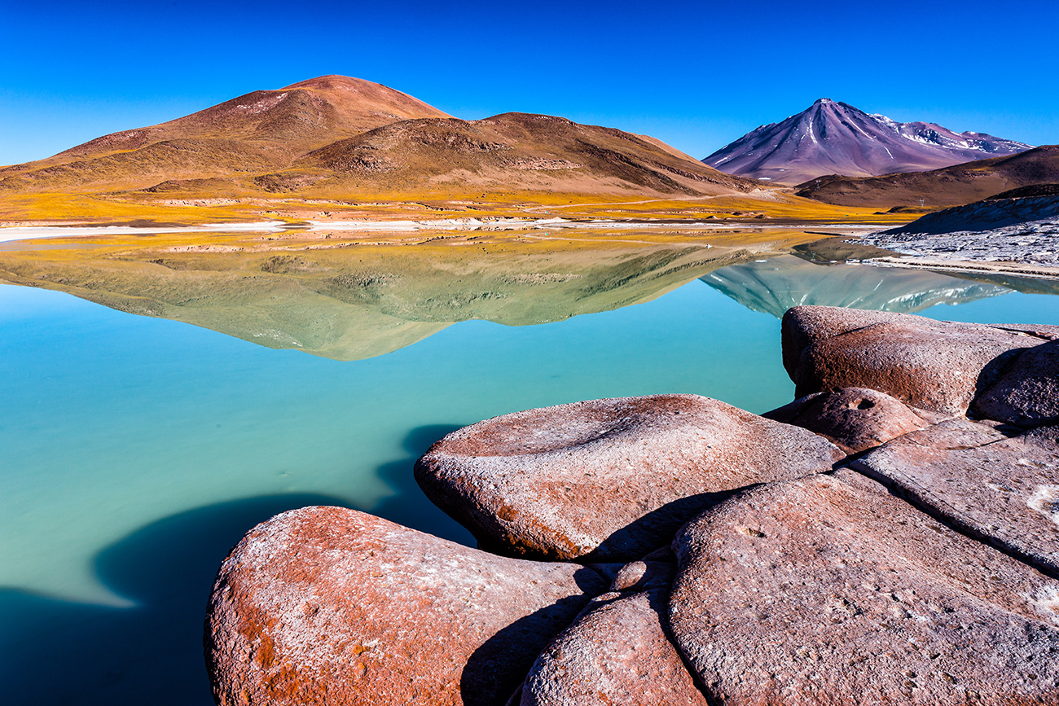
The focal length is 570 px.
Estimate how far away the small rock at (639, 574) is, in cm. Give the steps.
Edges: (615, 576), (673, 578)
Actual size ≈ 35.7 cm
Size in pixels = √((673 - 615)² + (578 - 576)²) = 58 px
Distance = focal length × actual size / size in pixels = 570 × 35.7 / 58 = 350.8 cm
